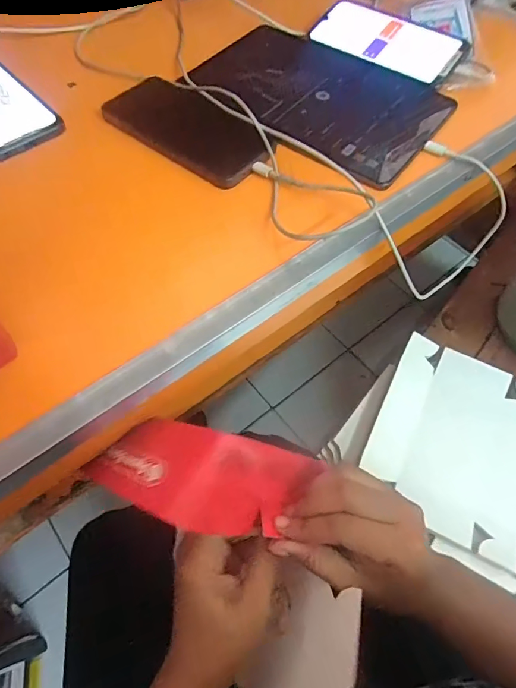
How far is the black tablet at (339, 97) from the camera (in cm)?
42.3
